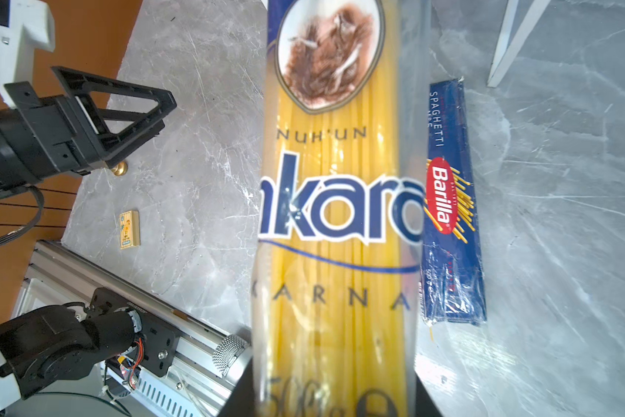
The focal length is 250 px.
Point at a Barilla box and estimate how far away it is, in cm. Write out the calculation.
Location: (452, 274)
Opposite edges: (433, 84), (455, 322)
Size in pixels = √((455 - 433)² + (322 - 84)²) = 239 px
Actual size ≈ 26.2 cm
Depth = focal length × actual size / size in pixels = 250 × 26.2 / 239 = 27.4 cm
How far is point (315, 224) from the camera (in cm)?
6.2
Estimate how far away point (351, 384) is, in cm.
5.4
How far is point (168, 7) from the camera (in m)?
0.513
